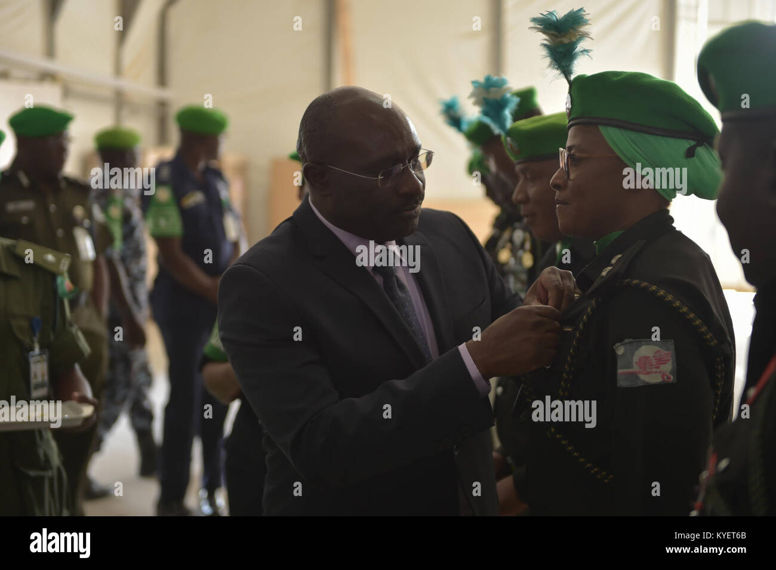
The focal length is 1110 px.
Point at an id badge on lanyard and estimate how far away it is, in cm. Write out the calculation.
Position in the image: (38, 365)
Opposite edges: (36, 316), (39, 399)
Size in pixels = √((39 - 36)² + (399 - 316)²) = 83 px
Real size ≈ 19.1 cm
Depth = focal length × real size / size in pixels = 1110 × 19.1 / 83 = 255.4 cm
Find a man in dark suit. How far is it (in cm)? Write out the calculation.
Position in the image: (376, 329)
Opposite edges: (351, 87), (395, 512)
Size in pixels = √((395 - 351)² + (512 - 87)²) = 427 px
Real size ≈ 73.7 cm
Depth = focal length × real size / size in pixels = 1110 × 73.7 / 427 = 191.6 cm
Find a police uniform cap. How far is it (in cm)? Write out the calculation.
Position in the image: (638, 105)
Opposite edges: (569, 91), (716, 124)
Size in pixels = √((716 - 569)² + (124 - 91)²) = 151 px
Real size ≈ 25.1 cm
Depth = focal length × real size / size in pixels = 1110 × 25.1 / 151 = 184.5 cm
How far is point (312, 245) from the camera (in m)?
1.943
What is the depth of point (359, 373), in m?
1.883
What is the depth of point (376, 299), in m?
1.912
